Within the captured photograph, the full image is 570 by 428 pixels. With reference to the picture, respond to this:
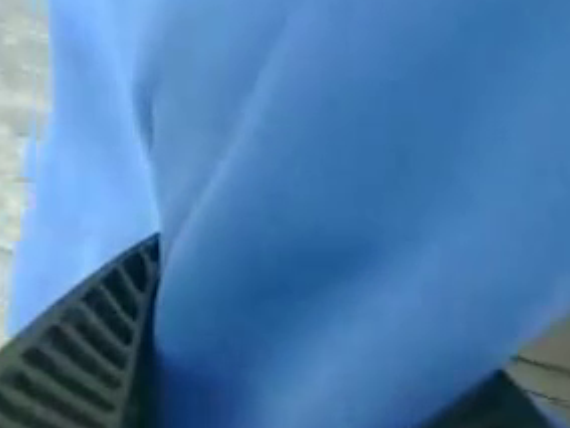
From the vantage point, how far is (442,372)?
10.2 cm

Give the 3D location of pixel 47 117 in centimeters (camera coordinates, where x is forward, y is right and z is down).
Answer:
(25.1, -6.6, -2.7)

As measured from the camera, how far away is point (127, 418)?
0.102m

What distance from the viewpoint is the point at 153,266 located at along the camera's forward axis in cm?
12.9

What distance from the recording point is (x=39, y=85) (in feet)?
0.817

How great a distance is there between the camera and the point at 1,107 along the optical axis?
25.2 centimetres

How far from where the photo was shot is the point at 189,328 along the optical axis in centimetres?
11.6

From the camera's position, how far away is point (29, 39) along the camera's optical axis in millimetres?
246

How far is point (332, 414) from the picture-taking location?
101mm

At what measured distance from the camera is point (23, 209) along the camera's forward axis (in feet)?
0.853
